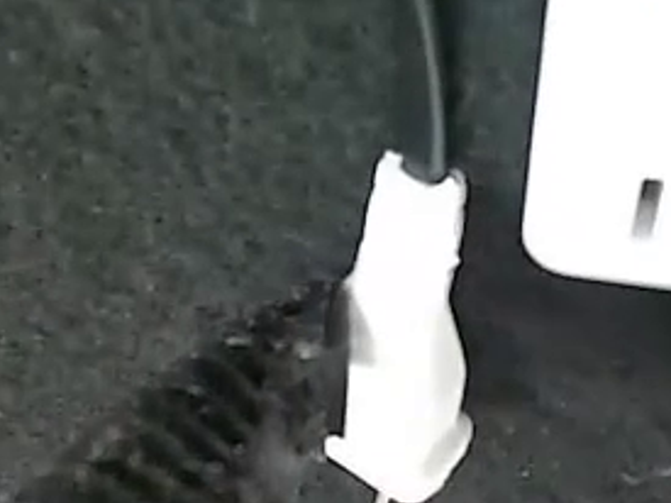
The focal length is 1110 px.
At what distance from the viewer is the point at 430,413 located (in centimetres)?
13.7

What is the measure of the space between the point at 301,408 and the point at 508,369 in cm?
3.4

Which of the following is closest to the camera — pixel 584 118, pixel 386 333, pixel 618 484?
pixel 584 118

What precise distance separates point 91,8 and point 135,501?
0.157 ft

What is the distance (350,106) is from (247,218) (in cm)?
2.3

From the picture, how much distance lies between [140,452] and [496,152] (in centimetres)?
4.5

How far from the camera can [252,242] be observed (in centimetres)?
13.3

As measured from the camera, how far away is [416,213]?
0.12 meters

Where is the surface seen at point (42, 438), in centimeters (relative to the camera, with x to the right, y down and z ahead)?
(-4.5, 2.9, 18.1)

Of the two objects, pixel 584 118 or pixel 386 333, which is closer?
pixel 584 118

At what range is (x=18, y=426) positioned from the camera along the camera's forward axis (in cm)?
18.0

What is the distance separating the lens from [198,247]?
5.36 inches

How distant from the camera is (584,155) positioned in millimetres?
96

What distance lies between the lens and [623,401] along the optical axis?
13.9cm

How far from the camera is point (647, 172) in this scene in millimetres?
96

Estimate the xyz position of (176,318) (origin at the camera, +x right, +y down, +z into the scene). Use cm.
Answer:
(-2.1, 0.9, 14.8)

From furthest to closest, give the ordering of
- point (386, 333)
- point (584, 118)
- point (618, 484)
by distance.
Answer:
point (618, 484), point (386, 333), point (584, 118)

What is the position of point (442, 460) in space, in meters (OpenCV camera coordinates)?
(0.014, 0.027, 0.145)

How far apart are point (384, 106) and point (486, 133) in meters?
0.01

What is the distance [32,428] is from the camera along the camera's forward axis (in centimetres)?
18.0
